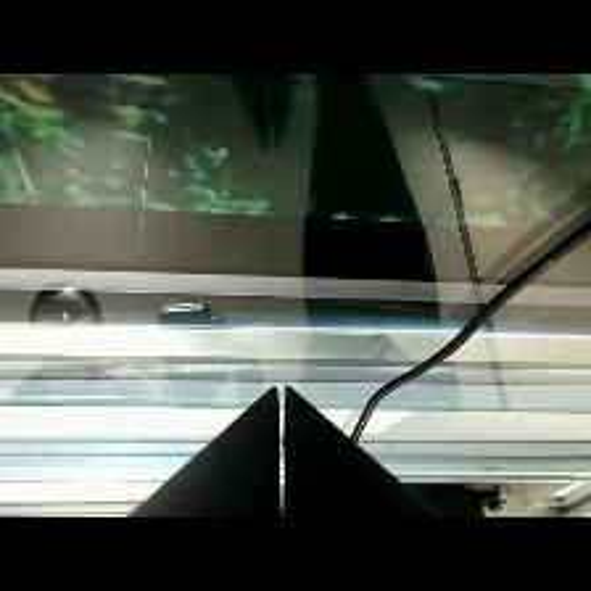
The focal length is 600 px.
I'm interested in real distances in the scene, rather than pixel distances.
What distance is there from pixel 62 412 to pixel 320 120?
0.31 m

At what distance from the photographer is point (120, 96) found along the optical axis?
0.26m

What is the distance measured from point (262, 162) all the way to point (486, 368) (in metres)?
0.27

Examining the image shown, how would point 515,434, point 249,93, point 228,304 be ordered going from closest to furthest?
point 249,93, point 228,304, point 515,434

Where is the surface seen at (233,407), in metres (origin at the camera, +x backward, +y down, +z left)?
(-0.466, 0.061, 0.018)

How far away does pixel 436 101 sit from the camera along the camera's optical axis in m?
0.27

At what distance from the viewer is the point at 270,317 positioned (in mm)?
392

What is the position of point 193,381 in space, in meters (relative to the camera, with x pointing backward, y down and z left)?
(-0.449, 0.039, 0.047)

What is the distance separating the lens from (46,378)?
1.448ft

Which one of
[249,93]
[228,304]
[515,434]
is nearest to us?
[249,93]

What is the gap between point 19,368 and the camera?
0.43m

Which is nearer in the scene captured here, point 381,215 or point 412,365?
point 381,215

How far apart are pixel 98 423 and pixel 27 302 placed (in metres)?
0.14

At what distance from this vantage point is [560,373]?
470 mm

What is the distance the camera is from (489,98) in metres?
0.27

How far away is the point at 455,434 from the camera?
544 millimetres

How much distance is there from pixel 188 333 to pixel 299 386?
0.377 ft

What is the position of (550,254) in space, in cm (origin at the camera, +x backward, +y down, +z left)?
(-37.7, -4.6, -18.2)

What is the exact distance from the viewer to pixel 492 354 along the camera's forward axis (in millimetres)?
459

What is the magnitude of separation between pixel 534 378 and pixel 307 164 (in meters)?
0.29

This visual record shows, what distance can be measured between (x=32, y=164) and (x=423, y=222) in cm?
20.7

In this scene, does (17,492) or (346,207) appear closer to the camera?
(346,207)

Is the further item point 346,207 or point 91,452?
point 91,452
